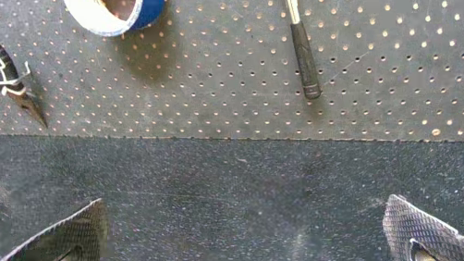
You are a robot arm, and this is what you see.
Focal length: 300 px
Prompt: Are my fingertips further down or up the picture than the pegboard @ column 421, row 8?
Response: Down.

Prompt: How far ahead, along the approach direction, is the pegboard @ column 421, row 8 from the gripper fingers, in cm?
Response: About 23.1 centimetres.

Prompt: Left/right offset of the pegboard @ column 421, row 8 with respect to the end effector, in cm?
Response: Right: 16.4 centimetres.

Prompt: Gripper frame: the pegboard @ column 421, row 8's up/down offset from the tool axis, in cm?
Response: Up: 2.1 centimetres.

